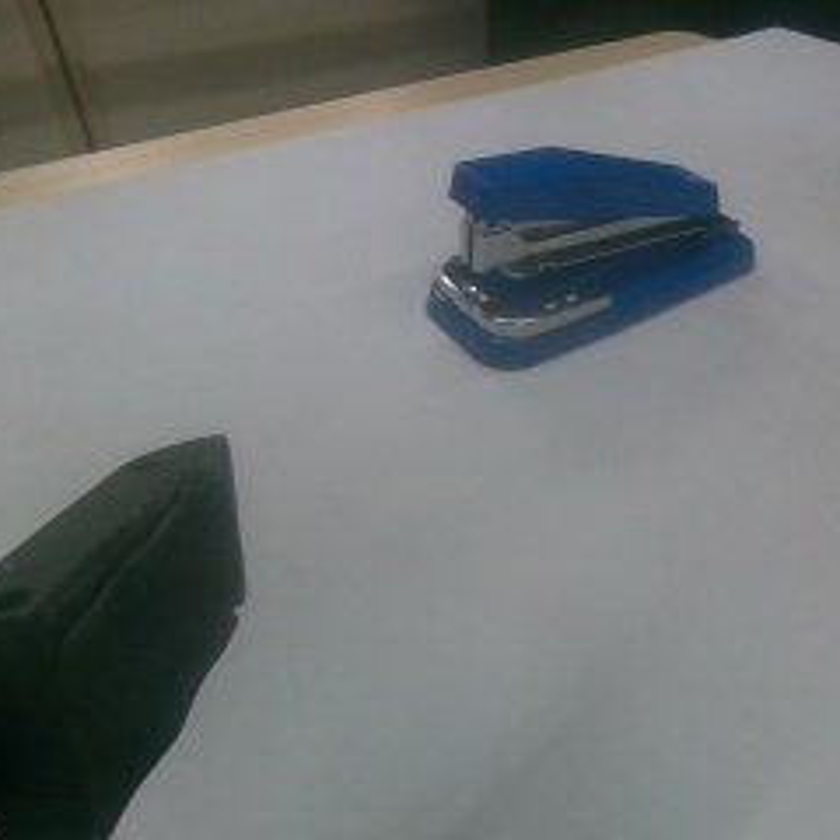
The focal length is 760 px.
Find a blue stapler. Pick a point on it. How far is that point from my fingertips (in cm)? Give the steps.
Where the fingertips would meet: at (562, 470), depth ≈ 11.4 cm
Blue stapler: at (596, 232), depth ≈ 27.7 cm
Ahead = object depth − fingertip depth = 27.7 − 11.4 = 16.3 cm
Right of the fingertips ≈ 2.6 cm
Down from the fingertips ≈ -7.6 cm
Straight-line distance = √(ahead² + right² + down²) = √(16.3² + 2.6² + (-7.6)²) = 18.2 cm
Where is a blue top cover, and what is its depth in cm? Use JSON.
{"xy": [537, 183], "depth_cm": 24.4}
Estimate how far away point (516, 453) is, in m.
0.230
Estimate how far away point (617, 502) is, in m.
0.216
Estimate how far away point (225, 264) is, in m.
0.309
